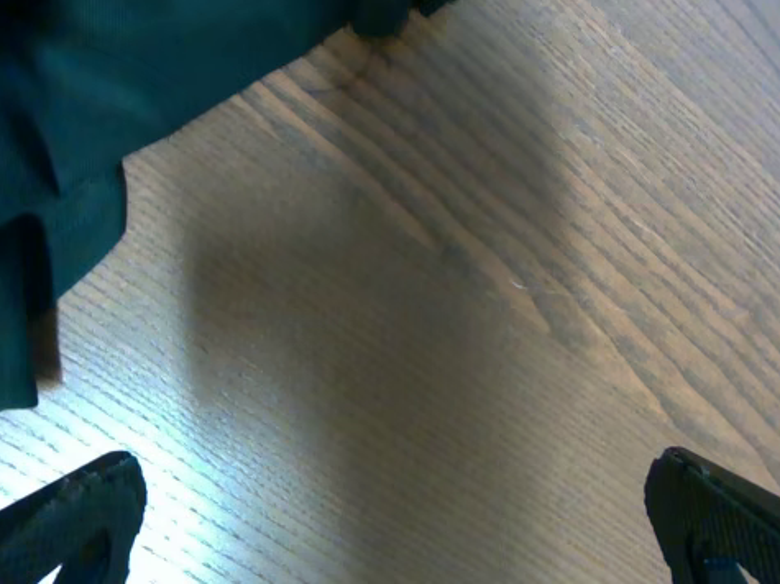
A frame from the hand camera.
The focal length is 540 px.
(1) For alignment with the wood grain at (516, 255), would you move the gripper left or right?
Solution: right
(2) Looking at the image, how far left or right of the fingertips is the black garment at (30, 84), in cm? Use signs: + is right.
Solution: -11.1
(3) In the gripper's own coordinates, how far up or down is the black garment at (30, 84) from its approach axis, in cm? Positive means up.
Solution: 5.8
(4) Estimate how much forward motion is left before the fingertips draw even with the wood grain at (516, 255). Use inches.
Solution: 5.5
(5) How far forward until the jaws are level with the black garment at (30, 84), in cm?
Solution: 10.0
